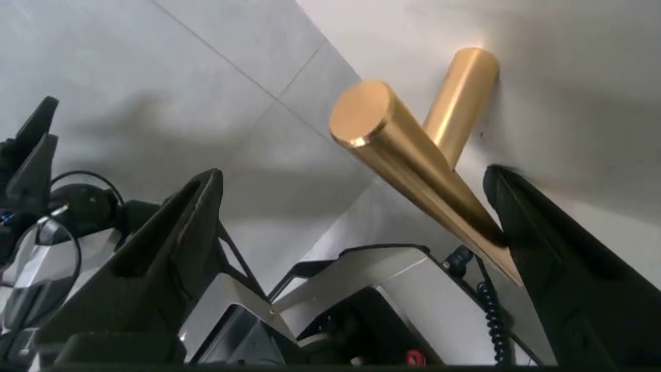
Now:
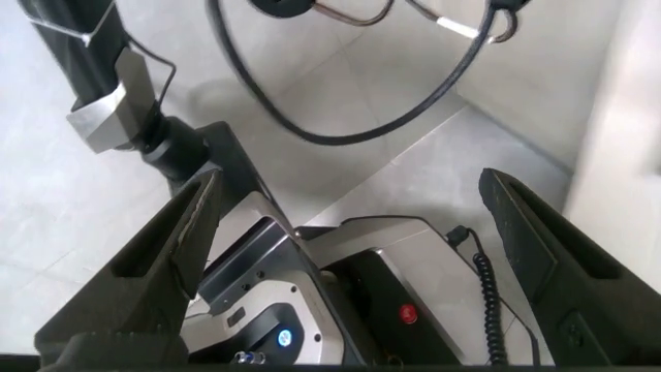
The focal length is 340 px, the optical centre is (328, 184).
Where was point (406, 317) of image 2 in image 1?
[412, 364]
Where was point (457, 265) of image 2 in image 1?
[459, 300]
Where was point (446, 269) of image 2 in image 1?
[448, 305]
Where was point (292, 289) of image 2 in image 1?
out of view
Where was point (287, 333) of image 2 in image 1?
out of view
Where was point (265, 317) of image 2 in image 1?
out of view
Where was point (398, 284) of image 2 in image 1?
[401, 324]
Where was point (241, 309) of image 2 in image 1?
out of view
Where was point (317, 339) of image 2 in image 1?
out of view
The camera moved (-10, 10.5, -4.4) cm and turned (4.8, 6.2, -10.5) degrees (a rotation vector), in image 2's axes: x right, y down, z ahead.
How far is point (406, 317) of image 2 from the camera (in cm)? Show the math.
Same point in image 1: (412, 364)
Lens distortion: small
Without the rotation = (412, 364) rotated by (-4.8, -6.2, 10.5) degrees = (340, 408)
Parallax in y = 408 - 317 = 91 px
Pixels from centre = 408 - 184 = 224 px
Depth = (focal length · move down - pixels from centre · move ahead) / parallax = (340 · 10.5 - 224 · (-4.4)) / 91 = (3570 - (-985.6)) / 91 = 4555.6 / 91 = 50.1 cm
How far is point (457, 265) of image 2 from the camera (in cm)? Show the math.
Same point in image 1: (459, 300)
Lens distortion: small
Without the rotation = (459, 300) rotated by (-4.8, -6.2, 10.5) degrees = (397, 347)
Parallax in y = 347 - 265 = 82 px
Pixels from centre = 347 - 184 = 163 px
Depth = (focal length · move down - pixels from centre · move ahead) / parallax = (340 · 10.5 - 163 · (-4.4)) / 82 = (3570 - (-717.2)) / 82 = 4287.2 / 82 = 52.3 cm
